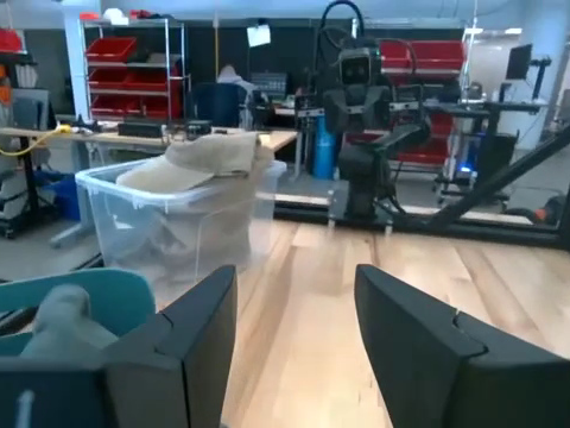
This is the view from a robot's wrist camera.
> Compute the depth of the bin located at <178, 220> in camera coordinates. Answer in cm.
Maybe 41.8 centimeters.
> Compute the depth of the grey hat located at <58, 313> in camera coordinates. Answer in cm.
Maybe 19.9 centimeters.
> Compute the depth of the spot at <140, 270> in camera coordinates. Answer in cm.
Maybe 47.3 centimeters.
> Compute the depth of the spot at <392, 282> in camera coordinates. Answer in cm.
Maybe 9.1 centimeters.
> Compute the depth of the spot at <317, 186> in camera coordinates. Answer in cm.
Maybe 421.0 centimeters.
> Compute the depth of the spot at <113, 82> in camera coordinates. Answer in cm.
Maybe 444.7 centimeters.
